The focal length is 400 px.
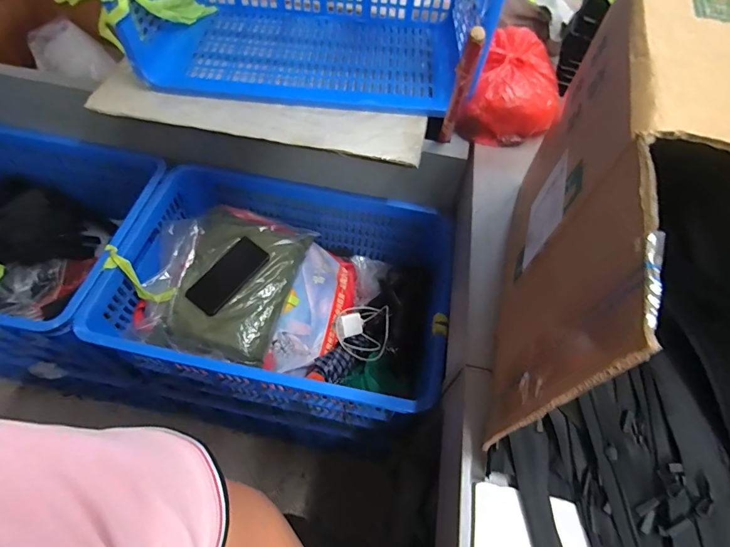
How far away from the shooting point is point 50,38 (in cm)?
97.2

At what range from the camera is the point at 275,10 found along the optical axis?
87.5cm

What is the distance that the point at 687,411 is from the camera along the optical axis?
418 millimetres

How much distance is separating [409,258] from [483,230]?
0.311 metres

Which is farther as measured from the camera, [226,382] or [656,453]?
[226,382]

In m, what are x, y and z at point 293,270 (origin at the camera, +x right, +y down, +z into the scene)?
(-0.151, -0.006, 0.848)

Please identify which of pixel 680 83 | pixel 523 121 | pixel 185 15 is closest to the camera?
pixel 680 83

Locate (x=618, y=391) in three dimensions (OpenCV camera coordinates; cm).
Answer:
(27.5, 12.8, 43.5)

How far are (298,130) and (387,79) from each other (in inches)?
8.74

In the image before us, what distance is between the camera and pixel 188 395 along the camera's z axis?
86.0cm

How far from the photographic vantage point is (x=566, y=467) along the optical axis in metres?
0.427

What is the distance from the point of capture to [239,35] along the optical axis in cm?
82.4

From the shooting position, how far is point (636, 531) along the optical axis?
1.294 feet

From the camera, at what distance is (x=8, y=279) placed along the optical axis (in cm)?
92.4

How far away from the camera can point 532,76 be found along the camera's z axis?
68.1 cm

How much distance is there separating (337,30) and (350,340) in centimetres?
66.7

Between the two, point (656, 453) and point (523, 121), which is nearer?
point (656, 453)

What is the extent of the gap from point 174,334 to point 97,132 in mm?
498

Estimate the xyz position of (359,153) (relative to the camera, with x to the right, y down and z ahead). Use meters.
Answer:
(-0.010, -0.207, 0.690)

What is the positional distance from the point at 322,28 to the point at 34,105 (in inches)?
24.92

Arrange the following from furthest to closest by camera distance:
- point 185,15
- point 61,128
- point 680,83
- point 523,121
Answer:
point 61,128
point 185,15
point 523,121
point 680,83

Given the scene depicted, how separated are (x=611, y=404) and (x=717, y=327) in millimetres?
147

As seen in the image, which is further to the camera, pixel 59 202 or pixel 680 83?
pixel 59 202
